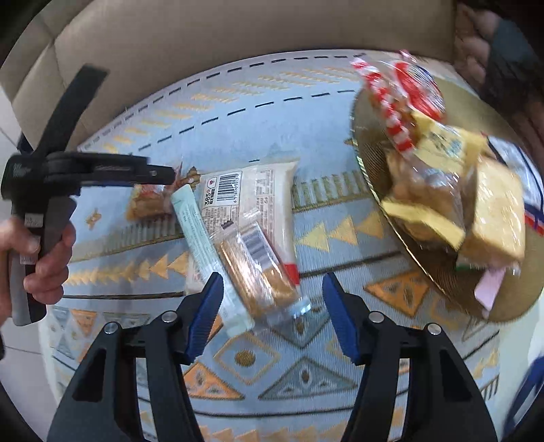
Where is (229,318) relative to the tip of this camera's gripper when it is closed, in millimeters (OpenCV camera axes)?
(-31, 33, 12)

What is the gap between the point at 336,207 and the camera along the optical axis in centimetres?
18.3

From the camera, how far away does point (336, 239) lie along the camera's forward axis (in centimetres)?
17.3

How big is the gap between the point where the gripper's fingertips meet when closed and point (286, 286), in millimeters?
17

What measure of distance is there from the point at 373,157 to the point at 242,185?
112 mm

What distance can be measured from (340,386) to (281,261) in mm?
117

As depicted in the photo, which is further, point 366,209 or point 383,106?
point 366,209

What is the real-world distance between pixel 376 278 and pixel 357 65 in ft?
0.62

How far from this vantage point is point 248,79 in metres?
0.28

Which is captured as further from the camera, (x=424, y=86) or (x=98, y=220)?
(x=98, y=220)

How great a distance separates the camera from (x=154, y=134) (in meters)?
0.28

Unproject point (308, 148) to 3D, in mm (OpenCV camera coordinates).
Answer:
(40, -82, 213)

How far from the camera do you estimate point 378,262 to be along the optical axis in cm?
15.8

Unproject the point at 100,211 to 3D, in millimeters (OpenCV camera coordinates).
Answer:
(-262, -20, 243)

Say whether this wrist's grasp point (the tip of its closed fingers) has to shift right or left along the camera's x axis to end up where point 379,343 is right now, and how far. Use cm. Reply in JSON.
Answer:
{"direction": "right", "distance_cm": 4.1}

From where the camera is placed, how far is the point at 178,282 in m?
0.18

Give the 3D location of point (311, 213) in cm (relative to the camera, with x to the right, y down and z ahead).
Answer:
(3.7, -1.0, 18.5)

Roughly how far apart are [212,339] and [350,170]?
206 millimetres

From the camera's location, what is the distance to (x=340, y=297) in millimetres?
95

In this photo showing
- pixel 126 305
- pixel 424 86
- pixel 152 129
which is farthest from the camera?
pixel 152 129

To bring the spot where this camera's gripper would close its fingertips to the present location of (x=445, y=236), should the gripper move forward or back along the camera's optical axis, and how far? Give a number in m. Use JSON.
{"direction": "back", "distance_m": 0.032}

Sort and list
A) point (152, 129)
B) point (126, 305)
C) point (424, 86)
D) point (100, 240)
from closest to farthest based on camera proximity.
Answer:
point (424, 86) → point (126, 305) → point (100, 240) → point (152, 129)

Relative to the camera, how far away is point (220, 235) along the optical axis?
0.17m

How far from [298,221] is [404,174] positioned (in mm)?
99

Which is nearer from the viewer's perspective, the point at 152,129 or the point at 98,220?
the point at 98,220

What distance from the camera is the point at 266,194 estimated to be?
0.17m
